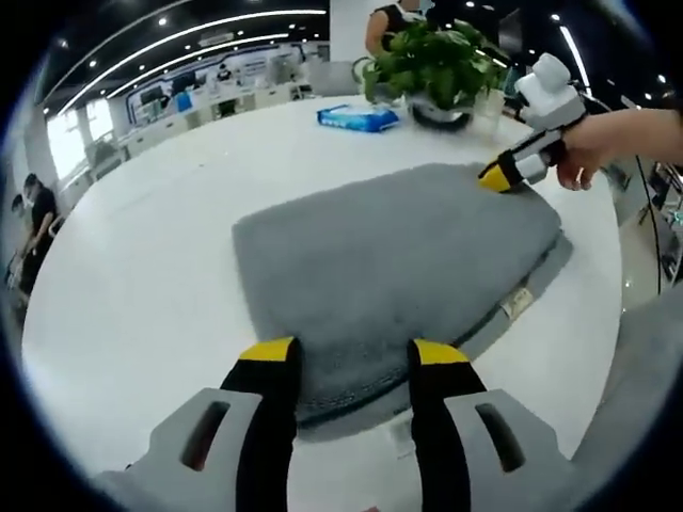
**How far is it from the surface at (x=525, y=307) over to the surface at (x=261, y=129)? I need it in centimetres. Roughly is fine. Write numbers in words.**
sixty-two centimetres

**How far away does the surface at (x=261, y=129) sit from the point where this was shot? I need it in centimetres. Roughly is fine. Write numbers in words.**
forty-nine centimetres

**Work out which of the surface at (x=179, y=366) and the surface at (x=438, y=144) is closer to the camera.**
the surface at (x=179, y=366)

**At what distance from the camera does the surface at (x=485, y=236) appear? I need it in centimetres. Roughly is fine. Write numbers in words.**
fifteen centimetres

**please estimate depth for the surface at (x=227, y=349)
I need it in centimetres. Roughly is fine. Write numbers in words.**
twelve centimetres

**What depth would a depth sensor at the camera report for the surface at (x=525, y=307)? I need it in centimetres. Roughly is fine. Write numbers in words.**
fourteen centimetres

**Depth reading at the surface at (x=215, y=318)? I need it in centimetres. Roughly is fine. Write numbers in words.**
fourteen centimetres

